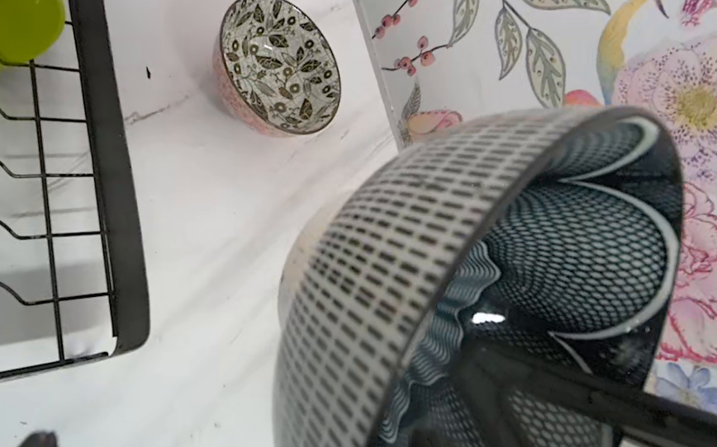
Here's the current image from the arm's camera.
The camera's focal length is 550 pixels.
Input: distance camera point (x=249, y=359)
Report lengths in cm. Tell me briefly.
Output: It's 41 centimetres away.
Input: Can you tell me which is farther away, point (x=593, y=261) or point (x=140, y=264)? Tell me briefly.
Output: That's point (x=140, y=264).
Input: Is point (x=133, y=28) at less than 90 centimetres from the camera? Answer yes or no.
Output: yes
Input: What is the direct line distance between point (x=160, y=242) and point (x=133, y=28) in cm? Tell me briefly.
Output: Somewhere around 16 centimetres.
Input: What distance separates point (x=227, y=303) from the camera in cm? Tell me briefly.
Output: Estimated at 40 centimetres.
Input: How much distance separates the camera from point (x=165, y=234) in cm? Tell me briefly.
Output: 38 centimetres or so.
Input: What's the distance from my viewpoint to point (x=160, y=242) in cm? Tell me briefly.
Output: It's 38 centimetres away.
Input: How far is point (x=227, y=303) from point (x=249, y=359) in cm? Tell me briefly.
Output: 4 centimetres
